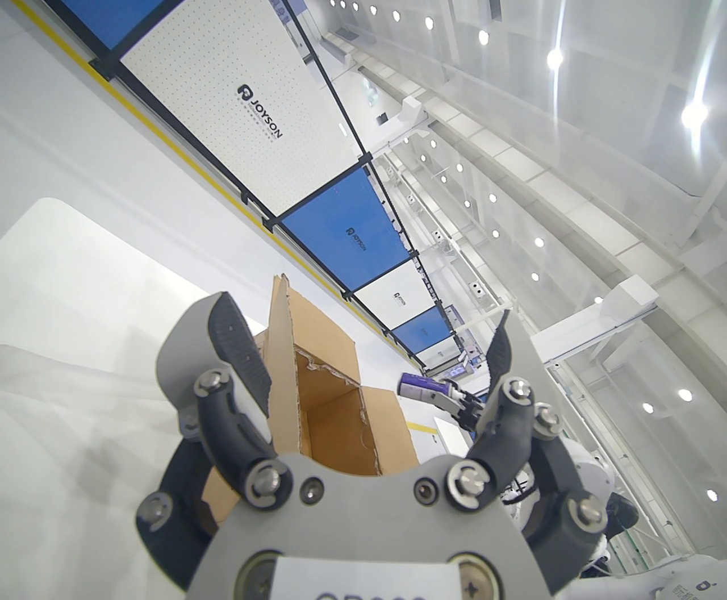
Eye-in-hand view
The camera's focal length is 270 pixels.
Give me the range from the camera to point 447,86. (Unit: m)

About 8.97 m

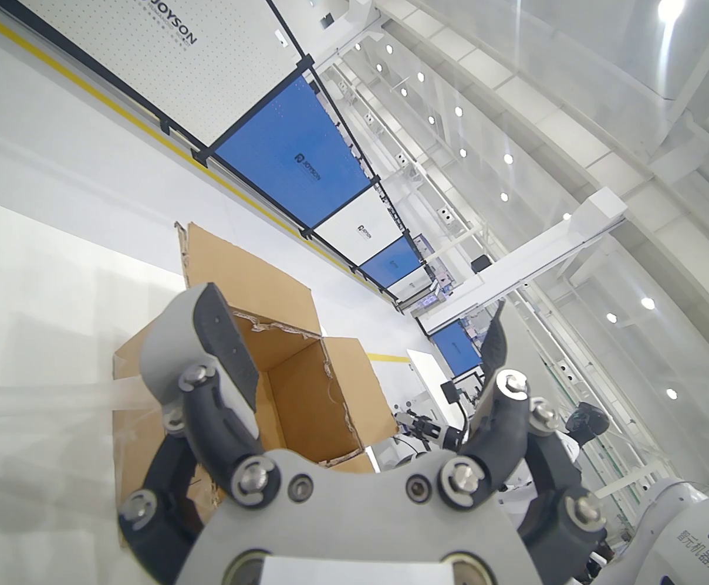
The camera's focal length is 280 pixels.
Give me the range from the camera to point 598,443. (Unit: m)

About 7.14 m

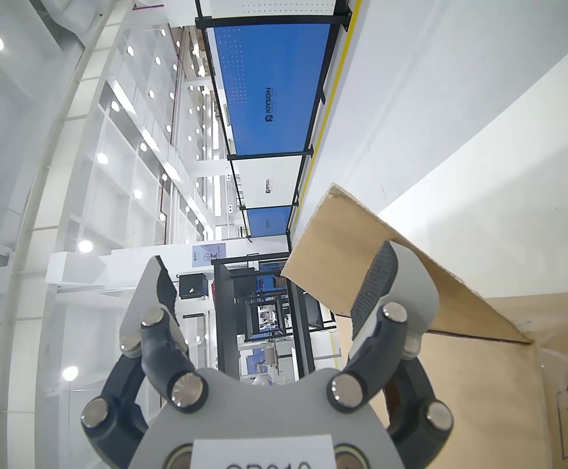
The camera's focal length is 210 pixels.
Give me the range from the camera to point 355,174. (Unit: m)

About 1.81 m

